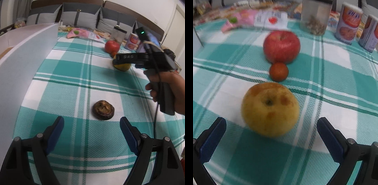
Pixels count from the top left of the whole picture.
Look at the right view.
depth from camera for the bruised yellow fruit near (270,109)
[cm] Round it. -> 10 centimetres
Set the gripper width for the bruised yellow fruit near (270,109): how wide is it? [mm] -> 63 millimetres
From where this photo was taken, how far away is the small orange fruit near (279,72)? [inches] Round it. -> 6 inches
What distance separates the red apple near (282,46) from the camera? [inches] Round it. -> 6 inches
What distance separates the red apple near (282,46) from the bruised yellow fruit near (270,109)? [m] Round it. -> 0.11 metres
